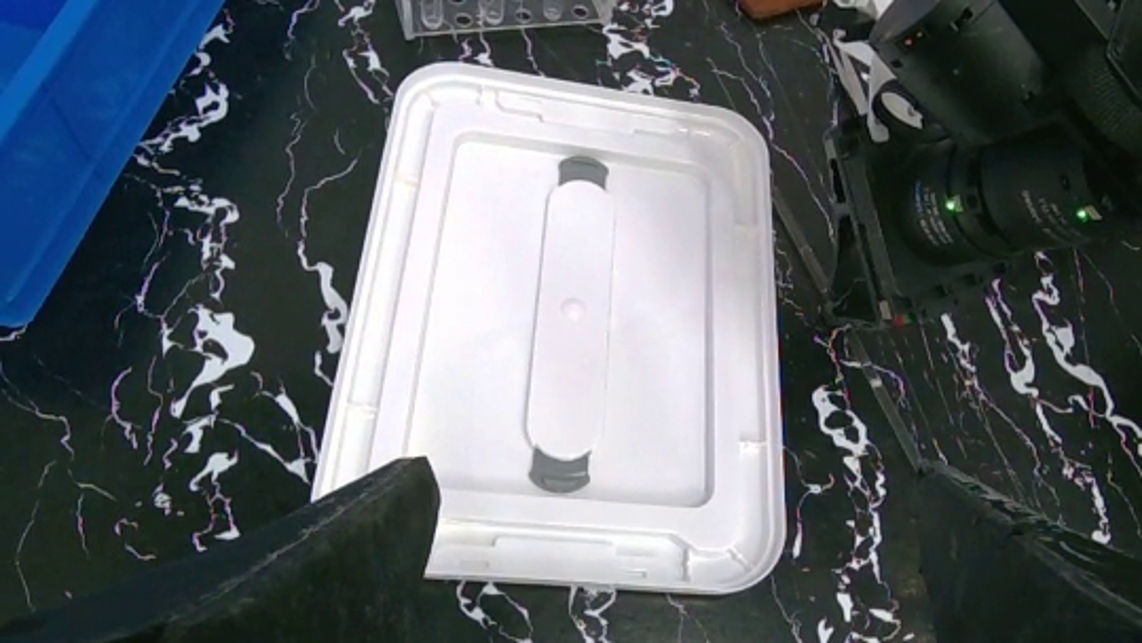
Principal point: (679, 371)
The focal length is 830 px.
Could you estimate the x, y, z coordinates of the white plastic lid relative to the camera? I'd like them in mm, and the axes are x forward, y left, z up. (435, 62, 21)
